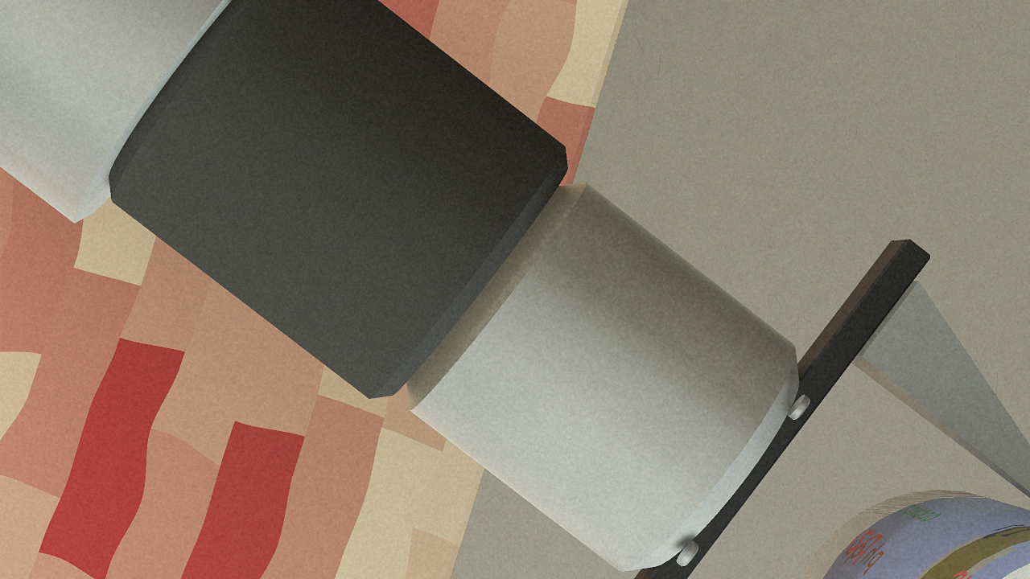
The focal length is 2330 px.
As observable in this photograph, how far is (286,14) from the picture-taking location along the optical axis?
417 mm

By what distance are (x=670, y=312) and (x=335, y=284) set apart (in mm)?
61

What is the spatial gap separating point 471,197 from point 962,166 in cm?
136.0

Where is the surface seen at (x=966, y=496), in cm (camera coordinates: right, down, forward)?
(9.2, 4.2, 47.3)

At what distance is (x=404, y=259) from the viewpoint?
41.5 cm

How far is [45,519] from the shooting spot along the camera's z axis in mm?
783

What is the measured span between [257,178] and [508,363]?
0.056 meters

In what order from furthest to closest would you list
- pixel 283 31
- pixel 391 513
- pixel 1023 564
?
pixel 391 513 → pixel 283 31 → pixel 1023 564

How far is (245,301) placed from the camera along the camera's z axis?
17.17 inches

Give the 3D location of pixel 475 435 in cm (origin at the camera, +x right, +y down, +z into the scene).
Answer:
(-0.7, 2.7, 43.1)

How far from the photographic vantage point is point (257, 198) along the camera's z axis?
1.362 ft

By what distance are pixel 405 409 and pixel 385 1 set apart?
140 millimetres

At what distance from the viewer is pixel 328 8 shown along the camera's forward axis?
1.384 feet

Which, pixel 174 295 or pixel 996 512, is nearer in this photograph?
pixel 996 512

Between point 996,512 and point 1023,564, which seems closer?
point 1023,564

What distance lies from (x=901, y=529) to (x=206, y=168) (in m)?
0.151

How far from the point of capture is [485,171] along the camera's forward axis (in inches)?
16.50

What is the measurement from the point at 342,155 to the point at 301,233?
0.016 metres

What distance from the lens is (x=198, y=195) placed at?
1.372 ft

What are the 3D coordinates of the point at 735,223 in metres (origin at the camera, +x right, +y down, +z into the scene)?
(0.163, -0.049, 1.727)

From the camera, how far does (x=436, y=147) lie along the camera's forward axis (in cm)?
41.7

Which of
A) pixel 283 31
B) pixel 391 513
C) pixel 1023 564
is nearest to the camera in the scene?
pixel 1023 564
